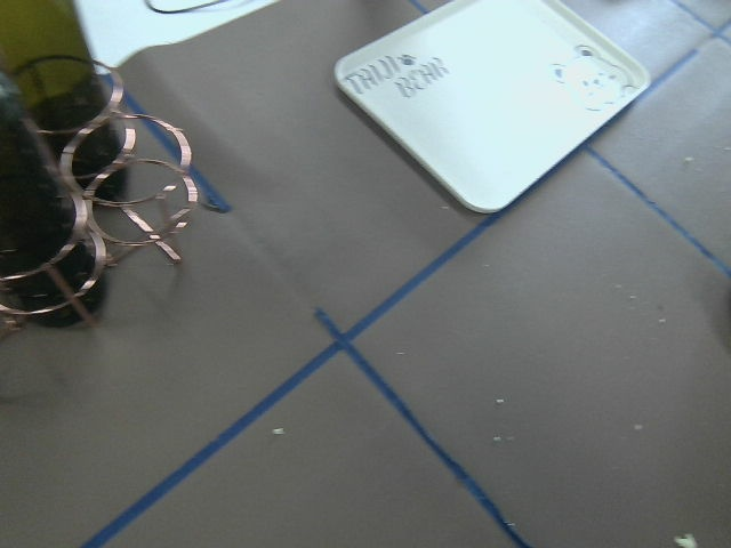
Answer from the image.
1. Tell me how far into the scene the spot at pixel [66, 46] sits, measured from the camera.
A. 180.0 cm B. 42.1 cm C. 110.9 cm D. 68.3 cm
B
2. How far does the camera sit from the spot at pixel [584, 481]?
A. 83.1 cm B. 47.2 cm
B
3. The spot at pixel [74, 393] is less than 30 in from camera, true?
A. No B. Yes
B
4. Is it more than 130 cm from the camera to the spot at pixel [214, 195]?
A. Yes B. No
B
